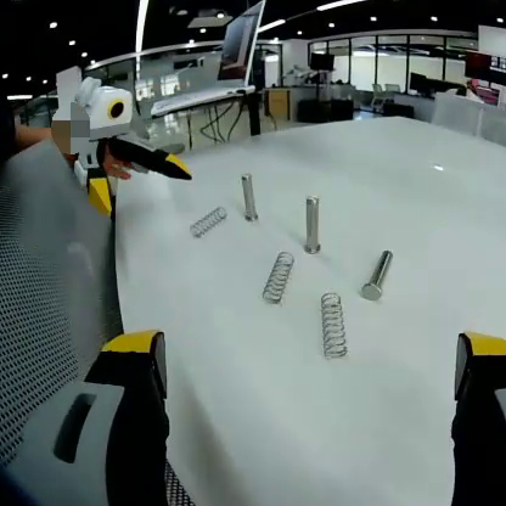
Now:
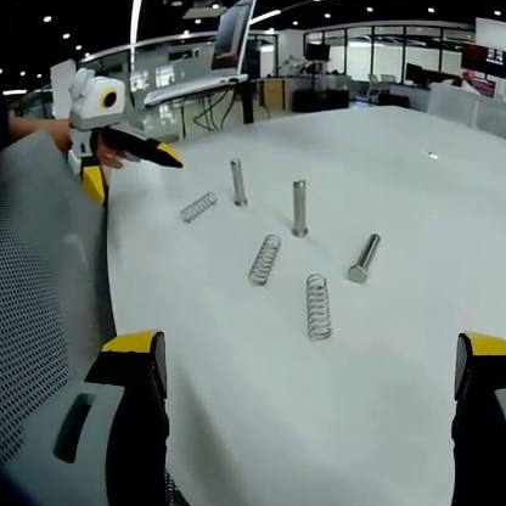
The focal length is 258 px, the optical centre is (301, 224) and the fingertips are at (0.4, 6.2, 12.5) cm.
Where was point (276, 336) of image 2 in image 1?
[291, 354]
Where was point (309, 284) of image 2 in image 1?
[324, 302]
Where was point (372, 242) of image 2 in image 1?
[384, 258]
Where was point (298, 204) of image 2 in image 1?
[311, 221]
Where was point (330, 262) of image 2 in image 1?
[343, 279]
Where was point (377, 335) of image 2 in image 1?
[391, 352]
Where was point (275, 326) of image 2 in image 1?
[290, 344]
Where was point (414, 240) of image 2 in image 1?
[424, 255]
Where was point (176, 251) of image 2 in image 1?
[187, 266]
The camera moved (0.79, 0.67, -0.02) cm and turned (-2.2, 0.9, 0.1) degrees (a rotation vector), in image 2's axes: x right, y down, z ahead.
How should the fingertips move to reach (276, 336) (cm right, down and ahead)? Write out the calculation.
Same point in image 1: (291, 354)
Lens distortion: too large to triangulate
Depth by eye: about 16.5 cm
Right of the camera: about -1.7 cm
Down from the camera: about 7.7 cm
Offset = (right, down, depth) - fingertips = (-1.7, 7.7, 16.5) - (0.4, 6.2, 12.5) = (-2.1, 1.5, 4.0) cm
Between the fingers? no
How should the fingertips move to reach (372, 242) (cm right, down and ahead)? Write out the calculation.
Same point in image 1: (384, 258)
Lens distortion: small
Without the rotation = (384, 258) rotated by (2.2, -0.9, -0.1) degrees = (379, 248)
Parallax in x = 379 - 372 = 7 px, too small to triangulate
Depth by eye: about 23.9 cm
Right of the camera = (x - centre x) * depth / focal length = (372 - 301) * 23.9 / 258 = 6.6 cm
Down from the camera = (y - centre y) * depth / focal length = (242 - 224) * 23.9 / 258 = 1.7 cm
Offset = (right, down, depth) - fingertips = (6.6, 1.7, 23.9) - (0.4, 6.2, 12.5) = (6.2, -4.5, 11.4) cm
Between the fingers? no
